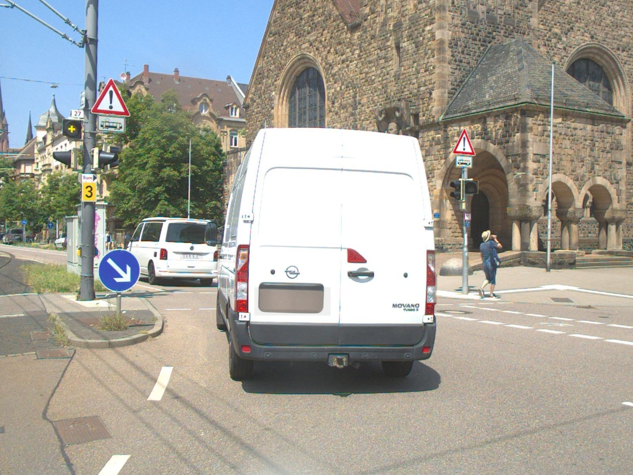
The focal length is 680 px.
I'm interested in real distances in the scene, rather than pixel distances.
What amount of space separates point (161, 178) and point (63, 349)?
46.1 meters

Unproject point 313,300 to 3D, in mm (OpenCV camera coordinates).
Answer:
(-33, 558, 6332)

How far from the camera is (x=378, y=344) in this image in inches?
249

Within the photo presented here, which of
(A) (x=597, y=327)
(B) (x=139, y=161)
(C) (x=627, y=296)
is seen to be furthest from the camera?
(B) (x=139, y=161)

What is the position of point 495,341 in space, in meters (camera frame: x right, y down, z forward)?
(2.75, 1.51, 10.52)

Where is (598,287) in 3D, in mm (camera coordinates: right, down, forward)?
(8865, 1507, 21639)

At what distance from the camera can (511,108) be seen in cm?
3008

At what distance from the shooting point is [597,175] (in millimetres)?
32101

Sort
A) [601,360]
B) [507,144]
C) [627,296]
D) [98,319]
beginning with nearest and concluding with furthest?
[601,360] < [98,319] < [627,296] < [507,144]

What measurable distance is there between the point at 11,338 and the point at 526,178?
24.6m

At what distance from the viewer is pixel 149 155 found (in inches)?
2132

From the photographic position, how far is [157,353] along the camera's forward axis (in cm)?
906

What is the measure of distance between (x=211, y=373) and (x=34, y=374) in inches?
73.1

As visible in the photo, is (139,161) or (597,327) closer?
(597,327)

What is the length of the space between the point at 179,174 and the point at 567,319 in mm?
41498

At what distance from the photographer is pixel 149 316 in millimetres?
11329

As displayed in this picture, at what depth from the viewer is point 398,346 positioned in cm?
631

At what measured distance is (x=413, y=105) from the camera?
35824 millimetres

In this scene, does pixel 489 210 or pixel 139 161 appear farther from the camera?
pixel 139 161

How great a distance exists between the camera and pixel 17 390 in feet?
20.9

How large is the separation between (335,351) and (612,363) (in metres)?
4.32

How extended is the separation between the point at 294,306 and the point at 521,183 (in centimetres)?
2548

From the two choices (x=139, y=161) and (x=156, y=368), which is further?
(x=139, y=161)
